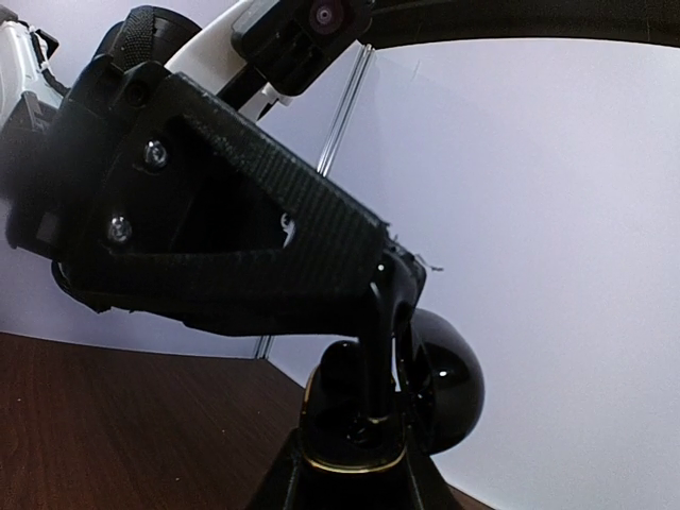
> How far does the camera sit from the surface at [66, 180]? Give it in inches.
About 3.1 inches
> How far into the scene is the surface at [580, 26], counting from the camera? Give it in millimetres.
About 1375 millimetres
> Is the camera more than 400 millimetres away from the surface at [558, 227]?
Yes
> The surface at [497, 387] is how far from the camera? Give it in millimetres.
About 564 millimetres
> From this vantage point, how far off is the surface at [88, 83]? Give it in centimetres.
About 7.7 centimetres
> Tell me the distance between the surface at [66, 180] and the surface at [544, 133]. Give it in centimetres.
About 73.9 centimetres
